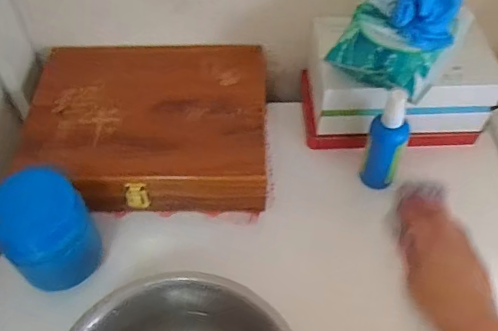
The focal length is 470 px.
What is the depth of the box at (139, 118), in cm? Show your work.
Edges: (19, 137), (266, 135)
Real size ≈ 29.5 cm
Size in the image = √((266 - 19)² + (137 - 135)²) = 247 px
Depth = focal length · real size / size in the image = 470 · 29.5 / 247 = 56.1 cm
